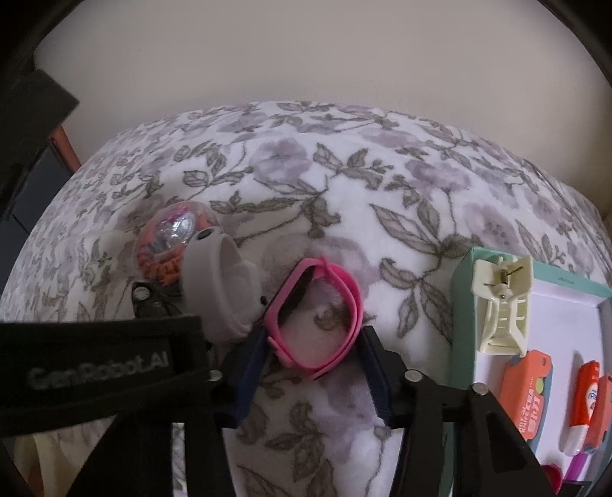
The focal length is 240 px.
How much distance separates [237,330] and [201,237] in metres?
0.05

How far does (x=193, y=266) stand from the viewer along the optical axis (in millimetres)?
103

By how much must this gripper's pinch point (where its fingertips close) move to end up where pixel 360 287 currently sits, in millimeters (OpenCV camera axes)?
(29, -26, 10)

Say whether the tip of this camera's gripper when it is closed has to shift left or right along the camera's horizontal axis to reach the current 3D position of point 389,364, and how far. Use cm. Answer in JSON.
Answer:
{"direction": "right", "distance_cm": 3.0}

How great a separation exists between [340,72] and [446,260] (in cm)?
31.8

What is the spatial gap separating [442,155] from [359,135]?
9.7 centimetres

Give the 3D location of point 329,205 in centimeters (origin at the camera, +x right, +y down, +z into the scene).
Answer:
(1.5, -4.9, 17.6)

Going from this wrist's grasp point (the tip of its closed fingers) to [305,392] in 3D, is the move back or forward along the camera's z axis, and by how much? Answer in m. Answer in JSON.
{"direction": "back", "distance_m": 0.018}

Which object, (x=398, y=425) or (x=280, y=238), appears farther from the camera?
(x=280, y=238)

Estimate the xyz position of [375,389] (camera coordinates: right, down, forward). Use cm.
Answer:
(2.6, 4.7, 8.1)

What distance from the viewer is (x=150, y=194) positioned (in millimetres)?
218

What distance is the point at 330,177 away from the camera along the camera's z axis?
7.59 inches

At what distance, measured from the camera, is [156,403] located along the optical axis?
0.05 metres

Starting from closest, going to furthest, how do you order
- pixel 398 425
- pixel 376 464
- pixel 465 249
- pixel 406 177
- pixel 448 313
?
pixel 398 425 < pixel 376 464 < pixel 448 313 < pixel 465 249 < pixel 406 177

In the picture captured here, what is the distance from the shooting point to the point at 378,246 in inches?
6.05

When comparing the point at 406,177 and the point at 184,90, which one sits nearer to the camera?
the point at 406,177

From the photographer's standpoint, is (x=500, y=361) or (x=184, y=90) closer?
(x=500, y=361)

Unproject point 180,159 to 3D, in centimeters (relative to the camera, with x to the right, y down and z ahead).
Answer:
(-17.1, -14.5, 25.1)

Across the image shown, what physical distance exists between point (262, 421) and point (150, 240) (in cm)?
13.7

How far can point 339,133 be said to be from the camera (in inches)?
9.36

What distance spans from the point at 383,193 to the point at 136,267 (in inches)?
7.69

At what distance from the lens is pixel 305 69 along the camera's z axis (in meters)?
0.27

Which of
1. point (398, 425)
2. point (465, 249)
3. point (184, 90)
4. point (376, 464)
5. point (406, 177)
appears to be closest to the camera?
point (398, 425)

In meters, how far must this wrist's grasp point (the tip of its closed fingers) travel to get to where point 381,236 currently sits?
0.08

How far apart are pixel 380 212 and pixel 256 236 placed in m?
0.09

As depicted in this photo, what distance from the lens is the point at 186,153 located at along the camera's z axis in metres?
0.26

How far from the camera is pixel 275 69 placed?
0.28 metres
